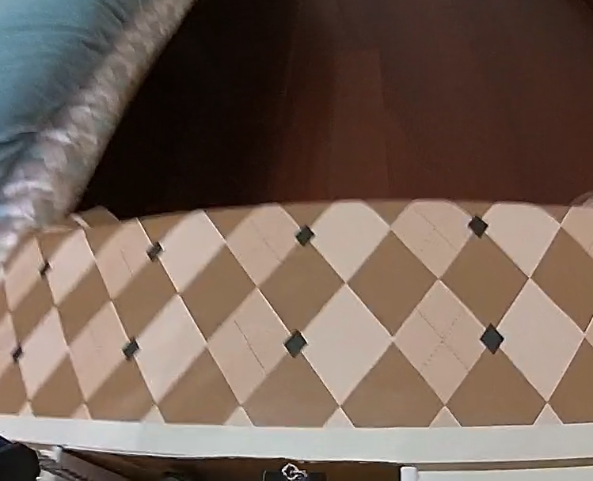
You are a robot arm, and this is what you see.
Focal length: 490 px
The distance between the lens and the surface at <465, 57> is 120 centimetres.
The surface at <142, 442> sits 28 centimetres from the camera.
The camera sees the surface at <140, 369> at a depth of 31 centimetres.
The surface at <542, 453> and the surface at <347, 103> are 105 centimetres apart.
